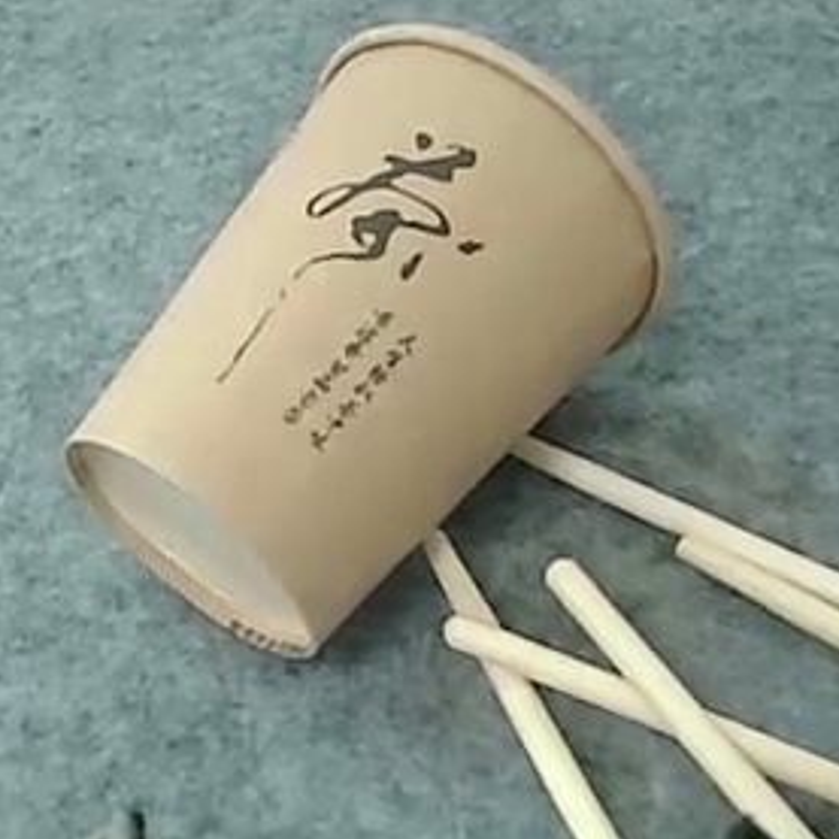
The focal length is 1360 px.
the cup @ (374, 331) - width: 5.4 cm
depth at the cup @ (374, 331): 18.9 cm
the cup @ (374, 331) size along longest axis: 9.6 cm
